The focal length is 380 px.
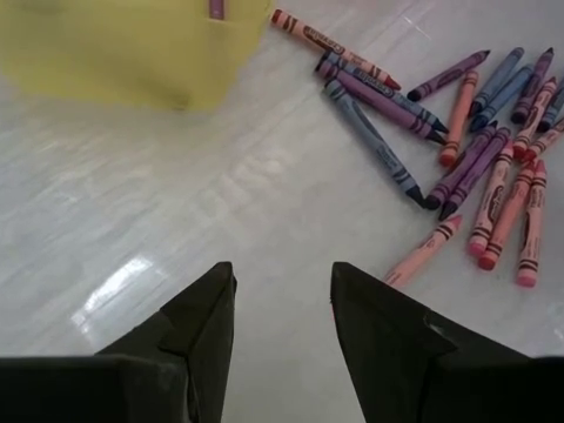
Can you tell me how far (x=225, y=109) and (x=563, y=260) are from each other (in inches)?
9.00

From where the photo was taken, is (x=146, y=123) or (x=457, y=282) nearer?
(x=146, y=123)

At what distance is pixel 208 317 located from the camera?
7.1 cm

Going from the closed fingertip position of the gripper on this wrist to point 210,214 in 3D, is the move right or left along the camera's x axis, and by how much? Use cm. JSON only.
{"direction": "left", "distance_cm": 3.6}

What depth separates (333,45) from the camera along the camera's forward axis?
244 millimetres

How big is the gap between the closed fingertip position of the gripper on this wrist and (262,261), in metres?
0.08

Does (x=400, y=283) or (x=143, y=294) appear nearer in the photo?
(x=143, y=294)

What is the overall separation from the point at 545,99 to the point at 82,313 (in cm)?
32.9

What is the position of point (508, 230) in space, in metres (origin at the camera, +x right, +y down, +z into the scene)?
(0.133, 0.012, 0.236)

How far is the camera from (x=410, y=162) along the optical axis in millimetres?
242

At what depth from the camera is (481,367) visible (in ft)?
0.16

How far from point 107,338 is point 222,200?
0.08 meters

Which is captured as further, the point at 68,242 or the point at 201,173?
the point at 201,173

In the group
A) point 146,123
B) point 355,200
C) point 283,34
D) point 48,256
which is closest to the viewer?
point 48,256

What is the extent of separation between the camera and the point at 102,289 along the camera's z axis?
0.16 metres

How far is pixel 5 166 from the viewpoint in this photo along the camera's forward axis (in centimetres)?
16.2

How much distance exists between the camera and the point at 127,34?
6.16 inches

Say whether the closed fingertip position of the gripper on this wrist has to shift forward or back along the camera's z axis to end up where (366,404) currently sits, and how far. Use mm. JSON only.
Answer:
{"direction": "back", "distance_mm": 25}

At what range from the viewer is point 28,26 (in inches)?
5.66

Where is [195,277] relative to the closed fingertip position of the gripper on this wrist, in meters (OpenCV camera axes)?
(-0.040, 0.011, 0.064)

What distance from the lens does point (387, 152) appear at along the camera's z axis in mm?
230

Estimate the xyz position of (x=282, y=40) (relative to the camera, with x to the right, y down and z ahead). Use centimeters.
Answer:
(0.0, -11.0, 24.5)

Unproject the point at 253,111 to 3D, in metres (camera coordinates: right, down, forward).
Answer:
(-0.017, -0.058, 0.218)

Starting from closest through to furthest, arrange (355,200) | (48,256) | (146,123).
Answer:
(48,256) < (146,123) < (355,200)

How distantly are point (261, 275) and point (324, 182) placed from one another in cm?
6.6

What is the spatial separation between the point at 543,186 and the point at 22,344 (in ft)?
0.99

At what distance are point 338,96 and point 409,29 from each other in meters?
0.10
